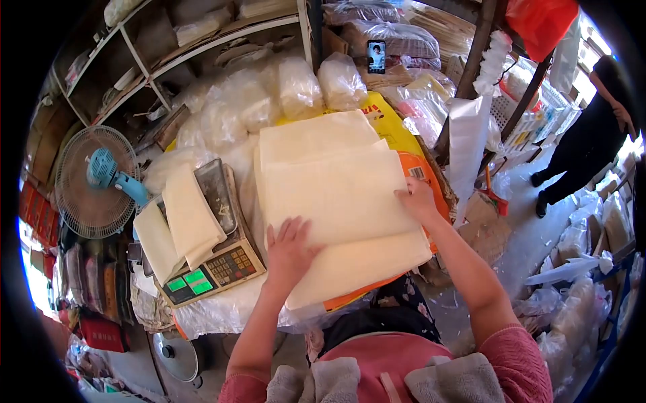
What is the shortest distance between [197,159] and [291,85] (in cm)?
37.4

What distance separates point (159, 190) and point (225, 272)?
355mm

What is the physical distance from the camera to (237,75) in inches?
26.08

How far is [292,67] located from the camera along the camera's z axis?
618mm

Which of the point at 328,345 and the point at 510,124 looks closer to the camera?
the point at 328,345

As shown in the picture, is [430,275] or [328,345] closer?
[328,345]

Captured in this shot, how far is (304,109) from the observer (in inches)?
25.12

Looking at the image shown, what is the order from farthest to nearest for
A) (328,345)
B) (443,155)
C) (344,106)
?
(344,106) → (443,155) → (328,345)

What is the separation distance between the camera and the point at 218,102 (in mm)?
566

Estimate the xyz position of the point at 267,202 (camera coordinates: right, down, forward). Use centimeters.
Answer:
(-16.2, -0.6, 47.8)

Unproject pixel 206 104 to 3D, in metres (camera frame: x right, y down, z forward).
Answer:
(-0.480, -0.378, 0.599)

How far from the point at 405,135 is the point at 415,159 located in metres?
0.096

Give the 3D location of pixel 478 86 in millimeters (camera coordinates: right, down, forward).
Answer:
(286, -237, 287)

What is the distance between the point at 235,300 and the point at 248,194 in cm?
29.7

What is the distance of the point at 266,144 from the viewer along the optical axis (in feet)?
1.805

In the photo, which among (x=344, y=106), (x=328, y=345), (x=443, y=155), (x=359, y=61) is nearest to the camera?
(x=328, y=345)

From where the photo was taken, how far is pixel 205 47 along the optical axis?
1.732 feet

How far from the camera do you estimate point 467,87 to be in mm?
322

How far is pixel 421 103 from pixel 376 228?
525mm

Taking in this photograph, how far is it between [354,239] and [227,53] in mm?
1779

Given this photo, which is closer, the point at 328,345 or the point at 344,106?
the point at 328,345

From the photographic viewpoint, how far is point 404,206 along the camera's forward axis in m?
0.417

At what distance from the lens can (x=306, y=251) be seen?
386 millimetres
